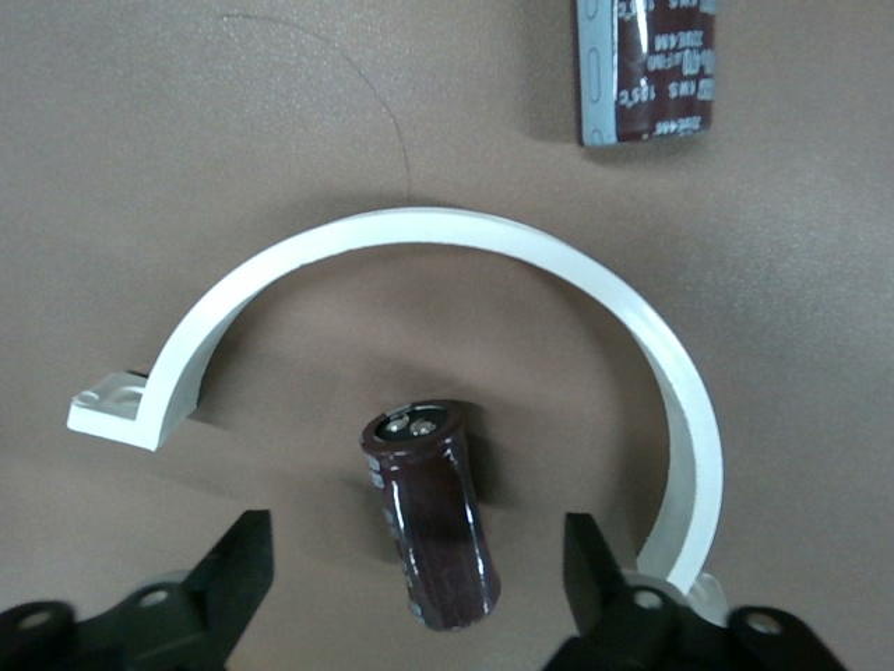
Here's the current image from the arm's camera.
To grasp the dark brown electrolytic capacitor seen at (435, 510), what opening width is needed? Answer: Approximately 2.4 centimetres.
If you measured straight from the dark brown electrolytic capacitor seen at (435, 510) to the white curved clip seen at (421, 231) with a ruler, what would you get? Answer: Approximately 7.5 centimetres.
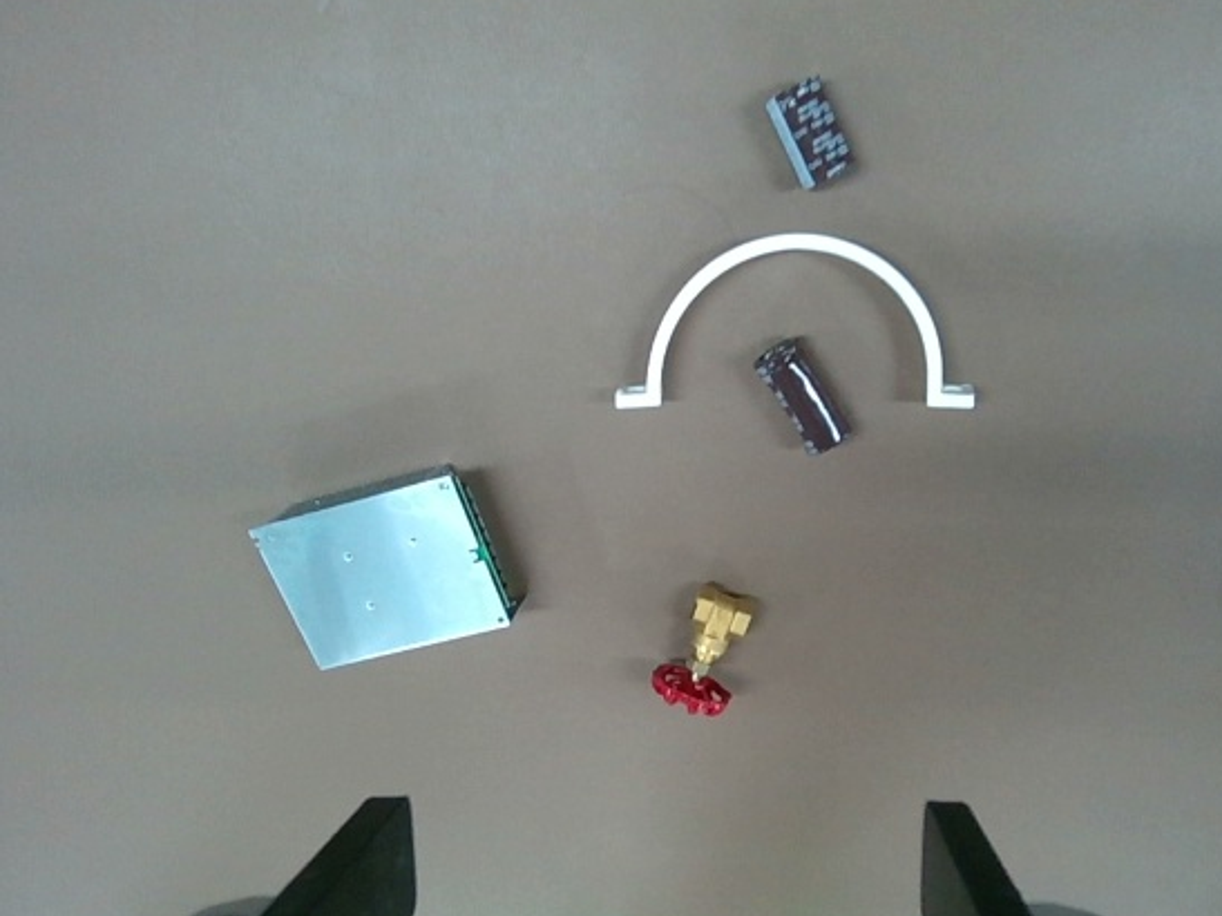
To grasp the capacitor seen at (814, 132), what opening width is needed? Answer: Approximately 2.9 centimetres.
